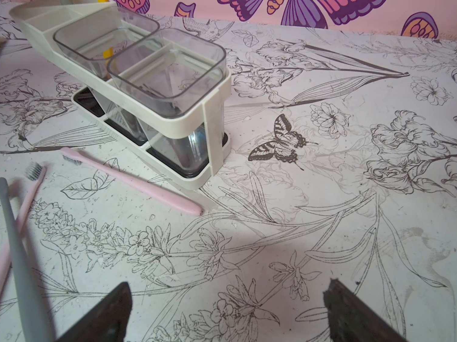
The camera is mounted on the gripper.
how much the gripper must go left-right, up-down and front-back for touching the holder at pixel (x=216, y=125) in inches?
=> Left by 0.5 inches / up by 1.8 inches / forward by 4.9 inches.
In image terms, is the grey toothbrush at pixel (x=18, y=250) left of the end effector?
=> Yes.
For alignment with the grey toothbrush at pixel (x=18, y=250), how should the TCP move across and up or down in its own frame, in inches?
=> Left by 7.6 inches / down by 2.1 inches.
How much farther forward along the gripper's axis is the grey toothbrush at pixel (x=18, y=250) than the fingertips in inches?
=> 3.0 inches.
